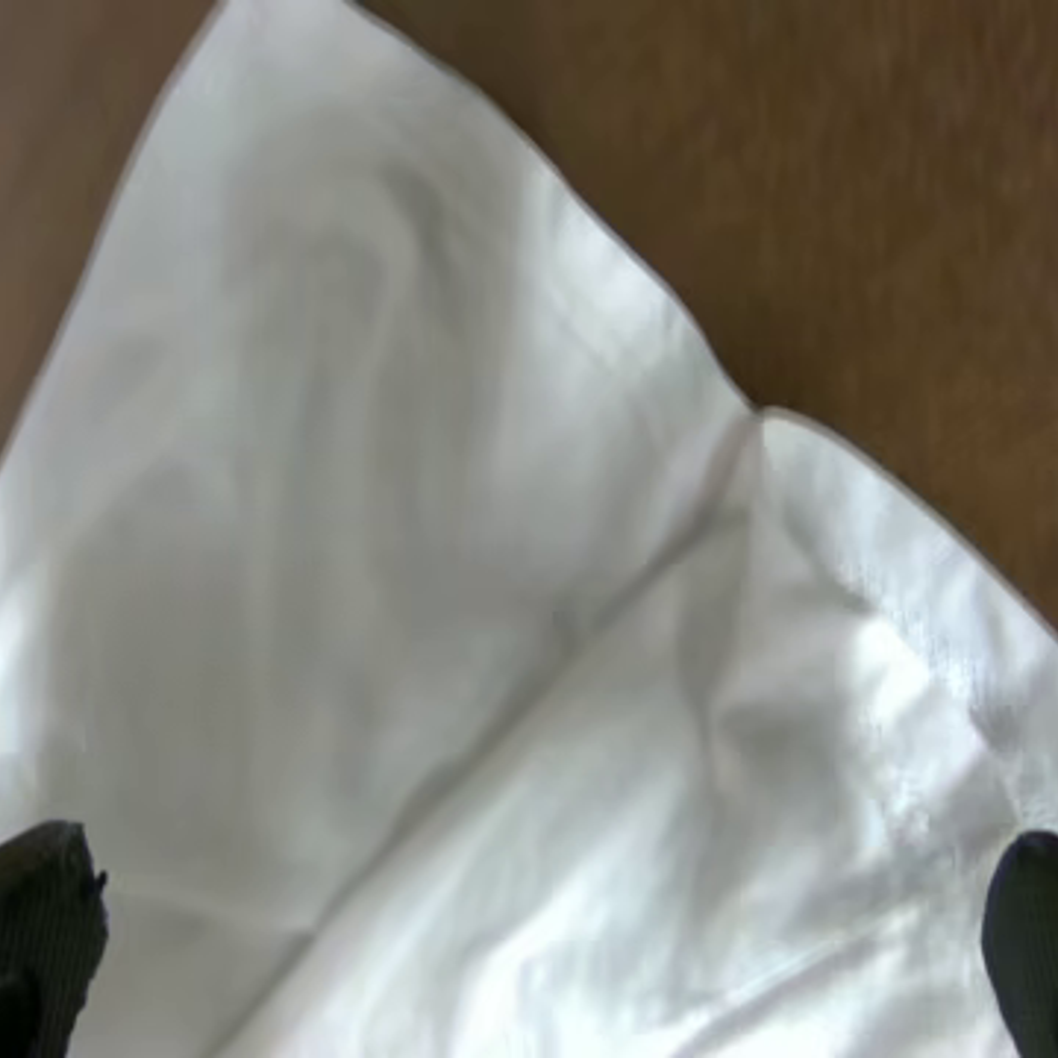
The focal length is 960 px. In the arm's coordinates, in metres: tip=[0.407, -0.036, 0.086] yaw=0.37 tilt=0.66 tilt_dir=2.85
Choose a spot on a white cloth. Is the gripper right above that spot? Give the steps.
White cloth: pixel (536, 706)
Spot straight below the gripper: (811, 700)
Error right in the image ≈ -0.059 m
Error up in the image ≈ -0.008 m
Image right, in the arm's axes = (cos(yaw), sin(yaw)) = (cos(0.37), sin(0.37)) = (0.932, 0.362)
Image up, in the arm's axes = (-sin(yaw), cos(yaw)) = (-0.362, 0.932)
Move = error right × image right + error up × image up = -0.059 × (0.932, 0.362) + (-0.008) × (-0.362, 0.932) = (-0.052, -0.029) m
Target = tip + move = (0.407, -0.036) + (-0.052, -0.029) = (0.355, -0.065) m
Distance to move = √((-0.052)² + (-0.029)²) = 0.060 m
Lined up (within 0.02 m)? 0.060 ≥ 0.02, so no
